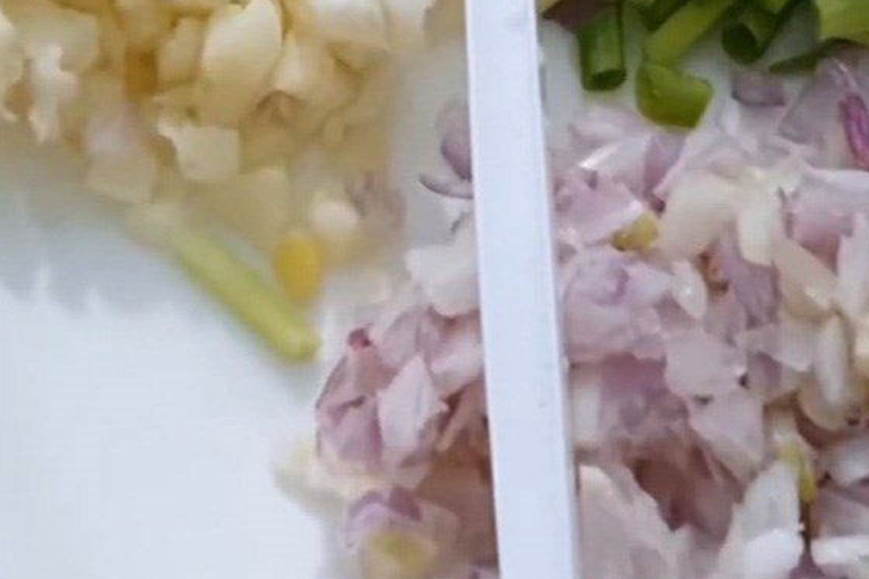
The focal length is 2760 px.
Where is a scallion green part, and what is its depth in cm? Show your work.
Location: (246, 292)
Opposite edges: (176, 232), (314, 354)
Apparent size = sqrt((314 - 176)**2 + (354 - 232)**2) = 184 px
Actual size ~ 2.8 cm
Distance from the camera = focal length * actual size / apparent size = 2760 * 2.8 / 184 = 42.0 cm
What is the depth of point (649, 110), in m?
0.44
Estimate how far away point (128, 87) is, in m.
0.42
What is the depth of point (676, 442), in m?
0.40
